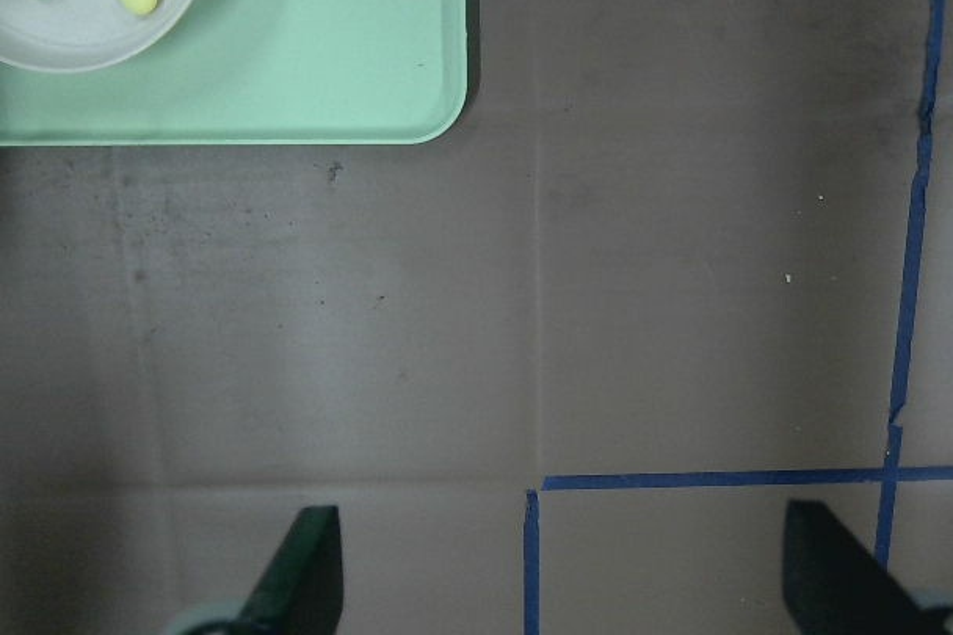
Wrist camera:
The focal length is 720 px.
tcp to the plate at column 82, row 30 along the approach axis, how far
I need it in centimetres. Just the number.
27.3
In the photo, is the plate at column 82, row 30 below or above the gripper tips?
above
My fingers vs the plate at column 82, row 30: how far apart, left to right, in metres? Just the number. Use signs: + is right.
-0.257
